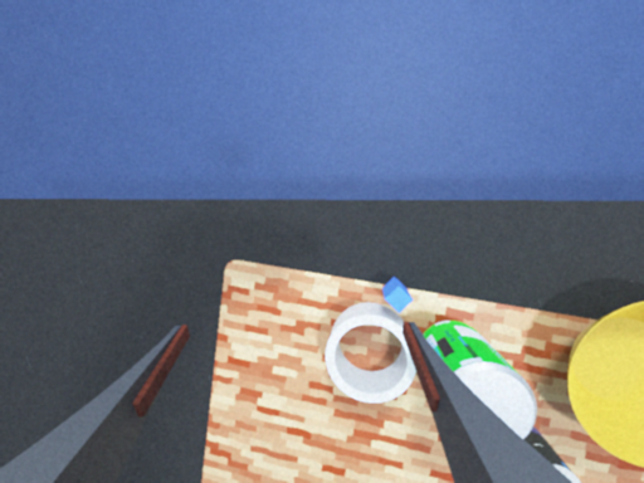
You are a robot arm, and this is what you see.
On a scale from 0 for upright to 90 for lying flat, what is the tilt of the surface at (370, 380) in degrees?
0°

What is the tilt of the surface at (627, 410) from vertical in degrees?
35°

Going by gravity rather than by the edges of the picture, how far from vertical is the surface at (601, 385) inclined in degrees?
90°

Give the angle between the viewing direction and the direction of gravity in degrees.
10°

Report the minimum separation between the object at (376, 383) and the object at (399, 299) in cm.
1.2 cm

